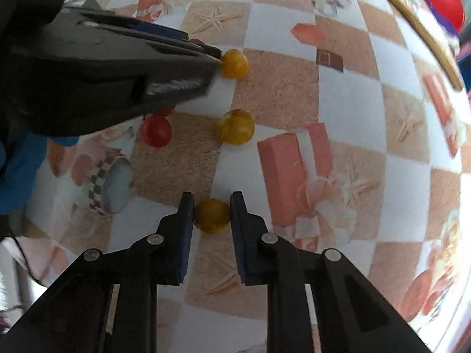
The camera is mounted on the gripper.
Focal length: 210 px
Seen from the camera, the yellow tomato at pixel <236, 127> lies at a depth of 12.6 cm.
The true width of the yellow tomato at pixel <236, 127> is 2.4 cm.
